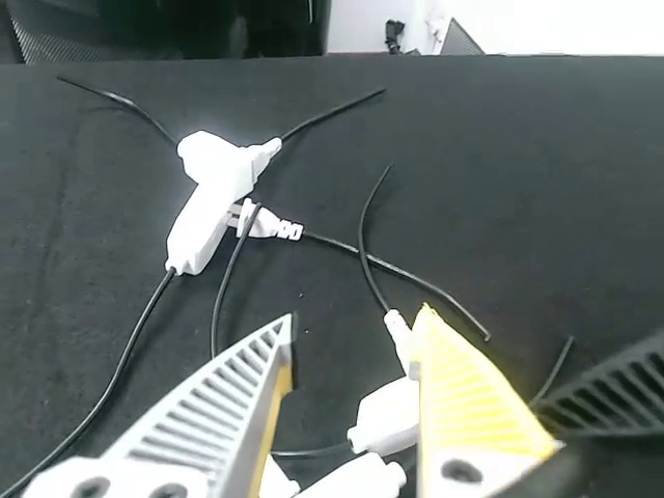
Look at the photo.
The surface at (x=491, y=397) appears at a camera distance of 9.3 cm.
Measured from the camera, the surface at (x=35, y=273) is 25.9 cm away.
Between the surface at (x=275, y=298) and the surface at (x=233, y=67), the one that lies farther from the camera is the surface at (x=233, y=67).
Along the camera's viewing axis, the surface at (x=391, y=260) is 29.2 cm out.
